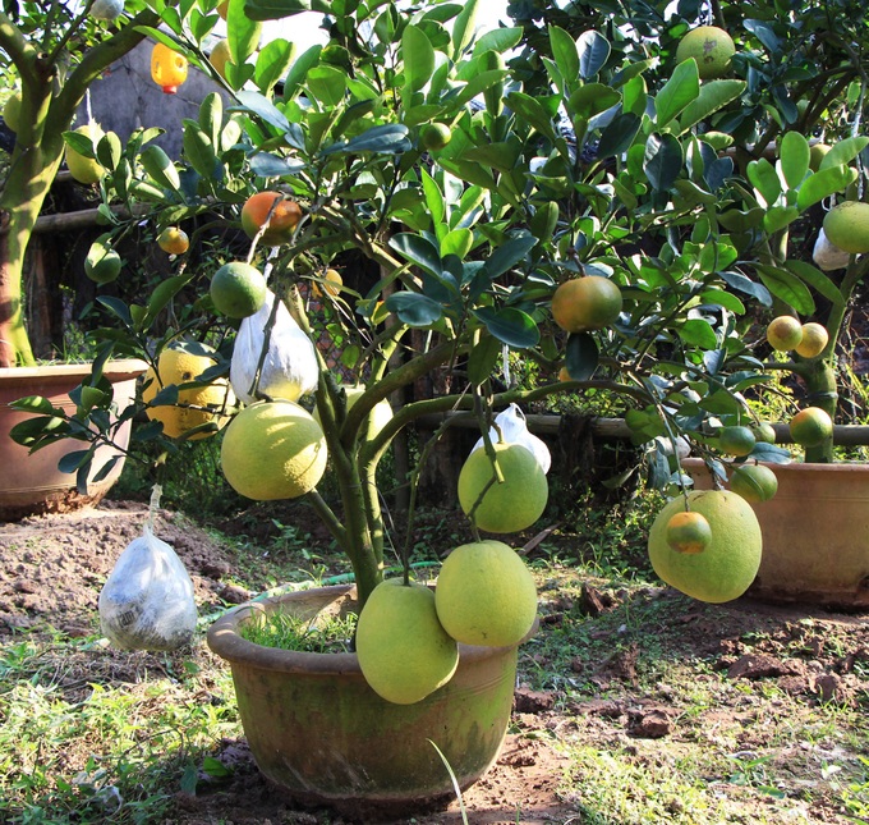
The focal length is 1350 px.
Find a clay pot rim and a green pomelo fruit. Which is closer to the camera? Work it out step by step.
Clay pot rim: pixel (299, 659), depth ≈ 184.4 cm
Green pomelo fruit: pixel (404, 644), depth ≈ 155.0 cm
Compare the depths: 155.0 < 184.4
Closer to the camera: green pomelo fruit
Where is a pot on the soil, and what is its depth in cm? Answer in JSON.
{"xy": [359, 724], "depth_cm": 185.6}
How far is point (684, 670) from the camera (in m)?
2.588
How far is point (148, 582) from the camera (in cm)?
215.6
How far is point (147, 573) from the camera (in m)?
2.163
